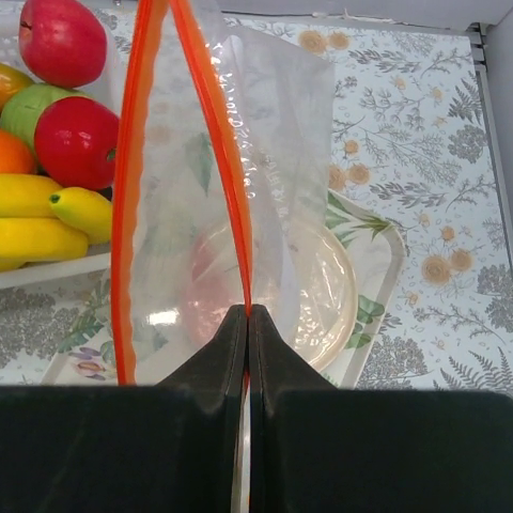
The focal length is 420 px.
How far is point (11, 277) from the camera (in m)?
0.36
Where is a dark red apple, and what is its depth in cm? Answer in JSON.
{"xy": [63, 40], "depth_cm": 36.3}
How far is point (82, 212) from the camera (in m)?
0.34
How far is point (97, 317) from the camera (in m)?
0.46
